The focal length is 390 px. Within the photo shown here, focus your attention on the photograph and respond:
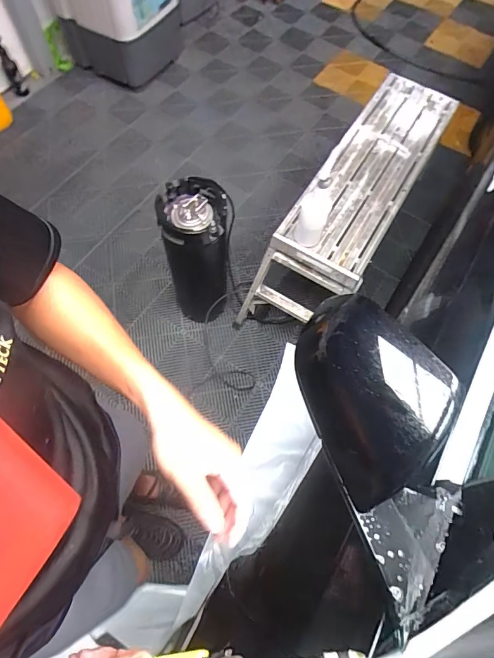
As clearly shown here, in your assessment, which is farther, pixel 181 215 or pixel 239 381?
pixel 239 381

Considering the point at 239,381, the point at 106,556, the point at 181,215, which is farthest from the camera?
the point at 239,381

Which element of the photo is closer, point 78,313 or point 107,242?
point 78,313

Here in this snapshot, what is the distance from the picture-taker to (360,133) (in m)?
1.403

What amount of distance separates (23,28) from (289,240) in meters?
1.700

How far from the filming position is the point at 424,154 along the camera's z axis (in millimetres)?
1387

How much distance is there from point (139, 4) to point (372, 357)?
2281mm

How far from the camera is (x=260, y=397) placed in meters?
1.569

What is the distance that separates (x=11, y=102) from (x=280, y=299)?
178.2 cm

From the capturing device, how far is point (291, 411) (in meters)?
1.564

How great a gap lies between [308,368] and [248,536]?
985 millimetres

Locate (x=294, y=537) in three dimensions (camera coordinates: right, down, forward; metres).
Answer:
(0.103, 0.450, 0.840)

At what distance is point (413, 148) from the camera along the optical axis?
55.08 inches

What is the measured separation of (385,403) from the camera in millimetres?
392

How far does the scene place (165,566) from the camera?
1.331 m

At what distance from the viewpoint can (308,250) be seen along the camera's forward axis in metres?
1.222

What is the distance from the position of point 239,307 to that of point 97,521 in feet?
4.106

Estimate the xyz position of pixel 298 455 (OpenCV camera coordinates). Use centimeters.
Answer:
(19.5, 47.9, 147.0)

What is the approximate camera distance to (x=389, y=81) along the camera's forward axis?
58.97 inches

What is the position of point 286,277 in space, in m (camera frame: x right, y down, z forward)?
(0.176, -0.230, 1.737)

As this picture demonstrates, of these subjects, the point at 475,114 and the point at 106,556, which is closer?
the point at 106,556

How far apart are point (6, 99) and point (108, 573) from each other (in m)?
2.310

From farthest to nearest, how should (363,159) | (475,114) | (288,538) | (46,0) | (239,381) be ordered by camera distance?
1. (475,114)
2. (46,0)
3. (239,381)
4. (363,159)
5. (288,538)
